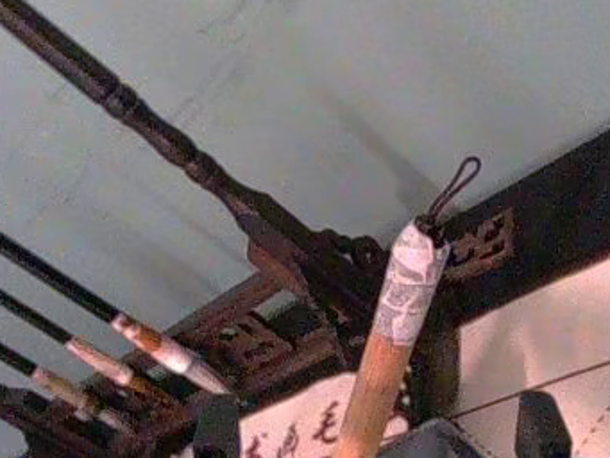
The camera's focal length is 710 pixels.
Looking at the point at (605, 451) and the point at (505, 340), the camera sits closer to the point at (605, 451).
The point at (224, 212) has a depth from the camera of 48.5 centimetres.
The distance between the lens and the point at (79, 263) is 55.6 centimetres.
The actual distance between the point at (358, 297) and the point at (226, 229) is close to 20.0 centimetres.
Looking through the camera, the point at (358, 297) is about 31.6 centimetres away.
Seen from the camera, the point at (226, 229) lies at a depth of 49.8 centimetres.
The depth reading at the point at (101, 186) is 49.0 centimetres.
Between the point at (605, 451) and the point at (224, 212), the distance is 29.6 centimetres.
